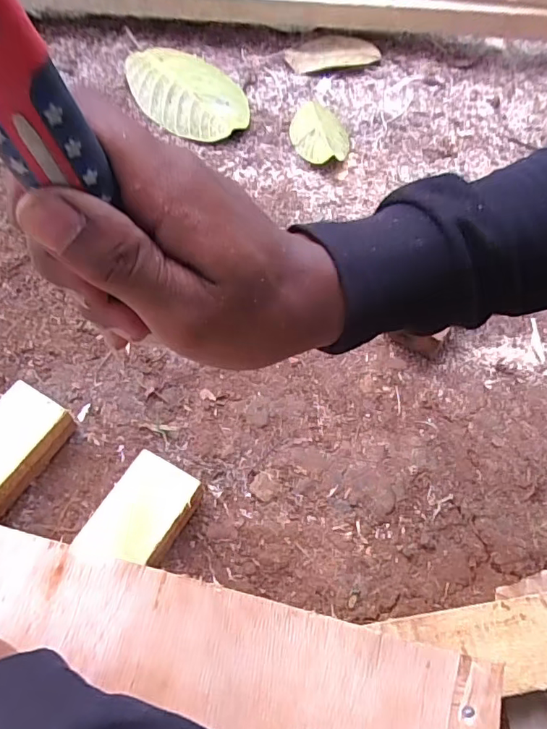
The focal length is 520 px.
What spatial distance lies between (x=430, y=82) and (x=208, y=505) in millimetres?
664

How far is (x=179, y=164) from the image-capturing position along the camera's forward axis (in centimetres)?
16.5

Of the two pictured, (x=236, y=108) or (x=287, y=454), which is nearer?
(x=287, y=454)

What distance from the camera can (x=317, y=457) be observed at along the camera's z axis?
1.508 feet

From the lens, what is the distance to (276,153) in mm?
662

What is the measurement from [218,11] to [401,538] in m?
0.781

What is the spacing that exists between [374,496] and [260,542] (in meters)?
0.103

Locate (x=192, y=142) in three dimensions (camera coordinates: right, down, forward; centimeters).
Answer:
(-10.5, -28.9, 67.1)

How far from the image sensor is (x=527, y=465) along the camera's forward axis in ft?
1.499

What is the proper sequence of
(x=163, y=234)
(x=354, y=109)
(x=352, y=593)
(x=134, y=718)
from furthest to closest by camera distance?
1. (x=354, y=109)
2. (x=352, y=593)
3. (x=134, y=718)
4. (x=163, y=234)

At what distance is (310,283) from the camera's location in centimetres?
20.5

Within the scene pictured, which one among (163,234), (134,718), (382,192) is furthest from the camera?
(382,192)

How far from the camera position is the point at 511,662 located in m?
0.356

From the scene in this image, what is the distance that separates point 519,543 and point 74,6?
92.1cm

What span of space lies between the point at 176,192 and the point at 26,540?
0.266 metres

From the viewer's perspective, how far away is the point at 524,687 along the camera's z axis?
0.350 metres

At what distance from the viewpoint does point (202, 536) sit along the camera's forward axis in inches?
16.80

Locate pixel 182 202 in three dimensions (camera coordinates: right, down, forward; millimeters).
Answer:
(-29, -51, 163)

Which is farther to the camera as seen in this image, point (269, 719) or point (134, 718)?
point (269, 719)

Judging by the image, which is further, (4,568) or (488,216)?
(4,568)

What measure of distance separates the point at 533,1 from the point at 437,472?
696 mm

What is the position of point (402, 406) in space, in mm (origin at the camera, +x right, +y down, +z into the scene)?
(122, 40, 487)

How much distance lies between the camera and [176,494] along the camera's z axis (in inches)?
16.11
